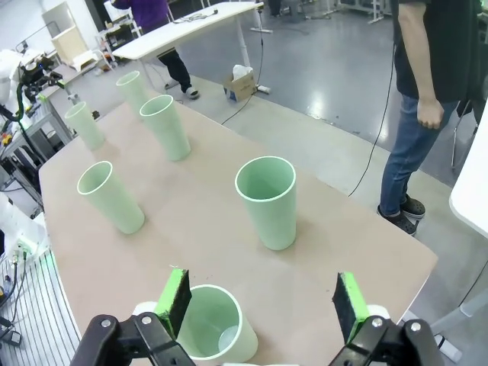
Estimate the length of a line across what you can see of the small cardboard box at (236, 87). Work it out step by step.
Real size ≈ 30.0 cm
Edges: (224, 89), (256, 85)
Size in the image = √((256 − 224)² + (89 − 85)²) = 32 px
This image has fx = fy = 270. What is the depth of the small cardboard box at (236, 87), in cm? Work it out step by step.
Distance = focal length × real size / size in the image = 270 × 30.0 / 32 = 253.1 cm
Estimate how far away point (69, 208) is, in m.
0.71
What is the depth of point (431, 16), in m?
0.53
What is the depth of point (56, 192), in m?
0.78
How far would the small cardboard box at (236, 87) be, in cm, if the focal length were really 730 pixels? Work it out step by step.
Distance = focal length × real size / size in the image = 730 × 30.0 / 32 = 684.4 cm
